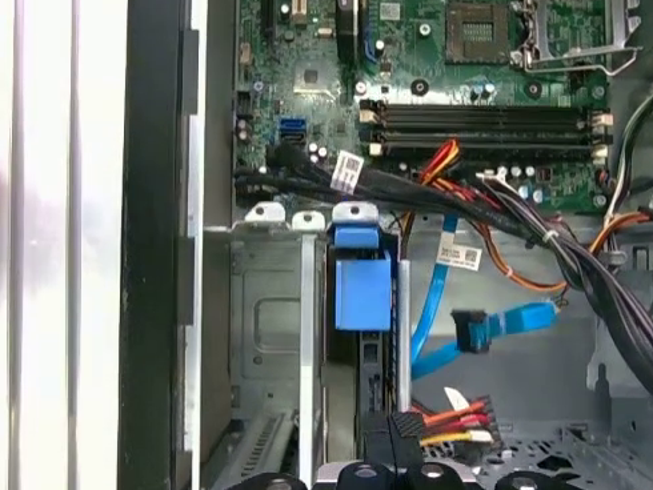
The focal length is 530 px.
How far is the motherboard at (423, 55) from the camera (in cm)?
34.1
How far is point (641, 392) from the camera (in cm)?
29.9
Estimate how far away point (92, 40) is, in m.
0.363
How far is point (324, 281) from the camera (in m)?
0.209
